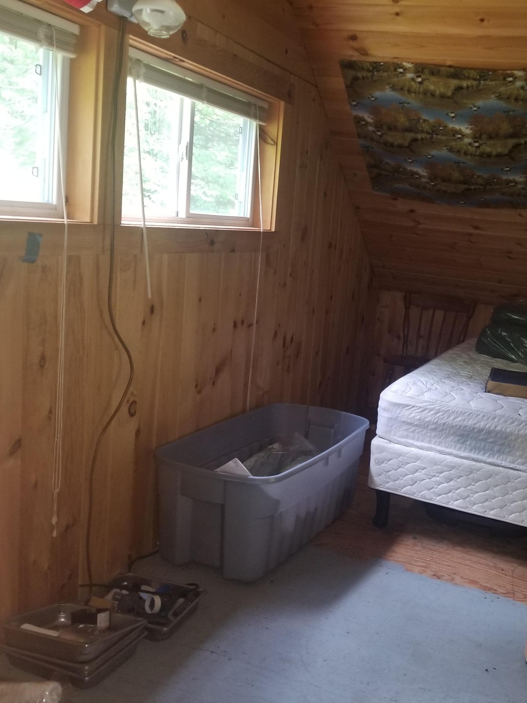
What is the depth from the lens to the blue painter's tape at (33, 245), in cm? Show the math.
Edges: (35, 232), (29, 263)
Physical size across the view ≈ 8.5 cm
Size in pixels = sqrt((35 - 29)^2 + (263 - 232)^2) = 32 px
Focal length ≈ 700 px
Depth = focal length * physical size / size in pixels = 700 * 8.5 / 32 = 185.9 cm
